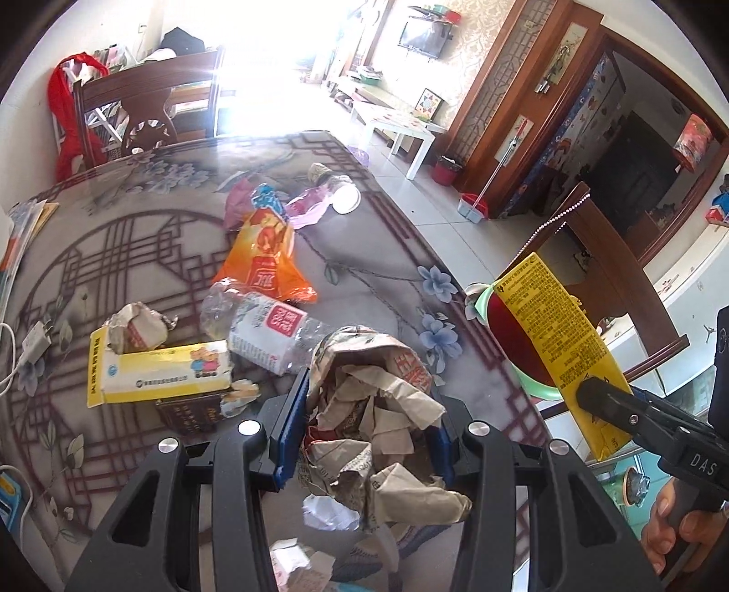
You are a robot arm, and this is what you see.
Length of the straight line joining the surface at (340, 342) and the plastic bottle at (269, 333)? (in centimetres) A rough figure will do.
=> It comes to 14 centimetres.
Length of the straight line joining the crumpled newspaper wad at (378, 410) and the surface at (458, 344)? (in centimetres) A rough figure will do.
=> It comes to 28 centimetres.
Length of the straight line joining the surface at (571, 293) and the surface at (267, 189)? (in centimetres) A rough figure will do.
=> It comes to 61 centimetres.
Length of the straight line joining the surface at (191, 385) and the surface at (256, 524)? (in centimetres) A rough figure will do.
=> It comes to 17 centimetres.
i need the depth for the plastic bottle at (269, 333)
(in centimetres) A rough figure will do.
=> Looks like 21 centimetres.
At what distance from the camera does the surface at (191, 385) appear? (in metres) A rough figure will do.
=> Estimated at 0.17 metres.
